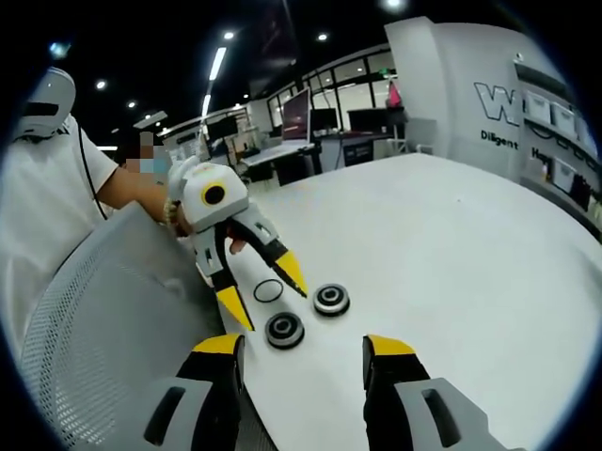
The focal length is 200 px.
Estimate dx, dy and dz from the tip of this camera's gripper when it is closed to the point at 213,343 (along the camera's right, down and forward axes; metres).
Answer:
(-0.051, -0.007, -0.038)

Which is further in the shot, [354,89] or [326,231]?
[354,89]

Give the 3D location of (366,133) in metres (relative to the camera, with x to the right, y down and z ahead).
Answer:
(0.781, -1.316, 2.137)

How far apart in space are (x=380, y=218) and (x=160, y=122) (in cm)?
576.1

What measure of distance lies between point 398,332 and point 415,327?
0.84 inches

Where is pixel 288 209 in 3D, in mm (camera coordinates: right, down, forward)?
(-38, -75, 497)

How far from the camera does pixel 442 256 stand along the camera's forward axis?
0.262m

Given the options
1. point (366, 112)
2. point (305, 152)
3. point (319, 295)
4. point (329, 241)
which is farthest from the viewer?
point (366, 112)

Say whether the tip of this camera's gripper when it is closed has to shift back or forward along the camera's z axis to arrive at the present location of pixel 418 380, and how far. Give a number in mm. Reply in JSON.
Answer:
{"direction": "back", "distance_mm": 75}

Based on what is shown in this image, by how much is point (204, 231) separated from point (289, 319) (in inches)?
5.52

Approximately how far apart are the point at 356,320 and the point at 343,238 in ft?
0.564

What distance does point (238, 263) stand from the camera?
0.339m

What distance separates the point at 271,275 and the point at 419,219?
31.1 cm

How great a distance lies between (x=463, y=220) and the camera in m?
0.330

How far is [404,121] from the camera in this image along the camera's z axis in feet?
6.251

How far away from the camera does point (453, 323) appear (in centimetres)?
16.6

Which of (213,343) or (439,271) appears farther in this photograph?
(439,271)

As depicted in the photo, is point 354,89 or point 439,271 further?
point 354,89

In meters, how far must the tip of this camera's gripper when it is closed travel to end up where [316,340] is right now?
0.086

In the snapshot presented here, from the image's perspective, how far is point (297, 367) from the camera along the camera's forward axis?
0.562 feet

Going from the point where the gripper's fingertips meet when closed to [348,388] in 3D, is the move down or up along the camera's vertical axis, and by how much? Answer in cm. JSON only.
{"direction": "down", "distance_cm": 7.6}

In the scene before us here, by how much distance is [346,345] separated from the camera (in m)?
0.184

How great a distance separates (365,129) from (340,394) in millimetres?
3472

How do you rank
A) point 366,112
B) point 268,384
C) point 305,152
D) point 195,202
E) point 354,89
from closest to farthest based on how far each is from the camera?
1. point 268,384
2. point 195,202
3. point 305,152
4. point 366,112
5. point 354,89

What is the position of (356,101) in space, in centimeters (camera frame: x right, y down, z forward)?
(107.2, -278.2, 318.1)

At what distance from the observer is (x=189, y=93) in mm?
2915

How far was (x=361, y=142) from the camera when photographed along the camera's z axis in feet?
6.772
